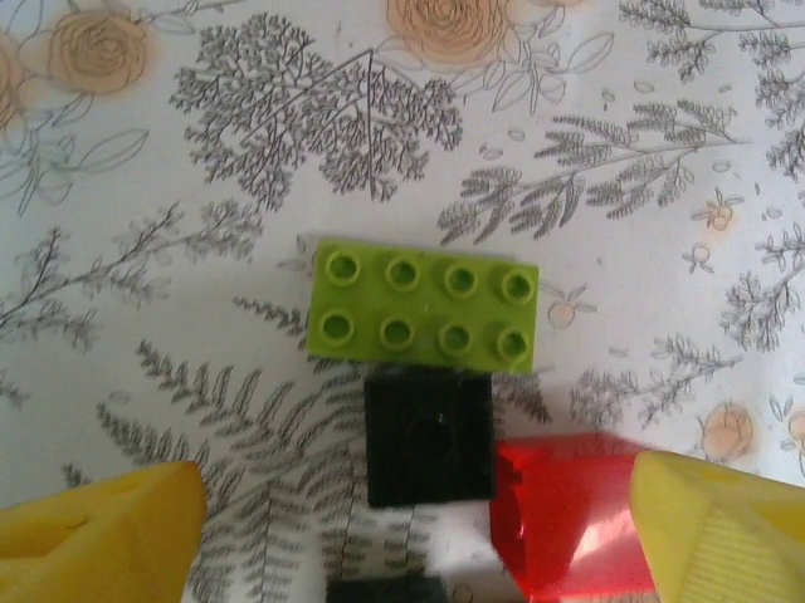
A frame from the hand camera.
gripper advance to level with the black square brick near (428, 435)	1.0 in
the red brick near (566, 515) distance from fingertips	1.7 in
claw alignment to the lime oblong brick near (424, 305)	right: 0.1 in, up: 0.5 in
the lime oblong brick near (424, 305) depth along approach from the jaw tips	2.0 in
